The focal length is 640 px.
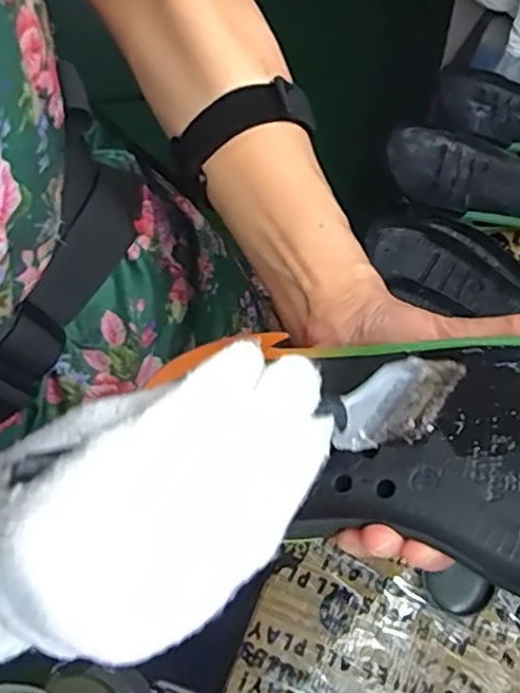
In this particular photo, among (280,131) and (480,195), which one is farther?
(480,195)

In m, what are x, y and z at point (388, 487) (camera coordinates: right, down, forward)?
(0.053, 0.058, 0.254)

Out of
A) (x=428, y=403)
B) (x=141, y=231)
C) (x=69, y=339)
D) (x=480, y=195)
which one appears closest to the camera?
(x=428, y=403)

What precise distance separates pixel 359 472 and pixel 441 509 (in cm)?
3.8

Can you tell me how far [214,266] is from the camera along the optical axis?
1.817 ft

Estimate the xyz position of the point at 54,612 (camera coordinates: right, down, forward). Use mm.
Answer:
(-55, 73, 180)

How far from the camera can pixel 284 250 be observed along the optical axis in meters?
0.322

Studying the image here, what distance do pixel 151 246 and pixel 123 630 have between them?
232mm

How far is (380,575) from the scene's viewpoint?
1.715 feet

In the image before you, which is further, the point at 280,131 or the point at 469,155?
the point at 469,155

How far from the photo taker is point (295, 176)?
1.060 ft

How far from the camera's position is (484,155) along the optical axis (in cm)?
64.2

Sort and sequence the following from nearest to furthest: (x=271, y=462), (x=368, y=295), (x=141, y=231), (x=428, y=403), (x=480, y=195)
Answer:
1. (x=271, y=462)
2. (x=428, y=403)
3. (x=368, y=295)
4. (x=141, y=231)
5. (x=480, y=195)

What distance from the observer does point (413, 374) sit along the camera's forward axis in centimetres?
24.7

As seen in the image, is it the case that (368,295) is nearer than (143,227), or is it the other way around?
(368,295)

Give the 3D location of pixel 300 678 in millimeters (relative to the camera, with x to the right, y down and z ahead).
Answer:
(34, 264, 501)

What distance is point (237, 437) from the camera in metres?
0.219

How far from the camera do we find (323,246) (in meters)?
0.315

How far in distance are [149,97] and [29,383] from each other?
0.545 ft

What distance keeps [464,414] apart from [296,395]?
77 millimetres

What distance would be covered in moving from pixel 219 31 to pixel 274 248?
11.1 centimetres

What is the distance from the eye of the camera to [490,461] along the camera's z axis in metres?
0.244

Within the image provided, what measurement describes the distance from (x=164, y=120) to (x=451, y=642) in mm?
442
